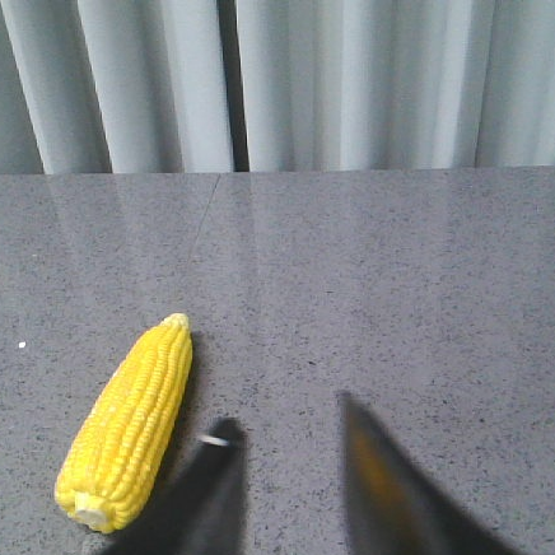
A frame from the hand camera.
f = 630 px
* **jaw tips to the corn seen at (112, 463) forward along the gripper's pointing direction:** 18.7 centimeters
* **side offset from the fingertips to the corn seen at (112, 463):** Left: 9.7 centimeters
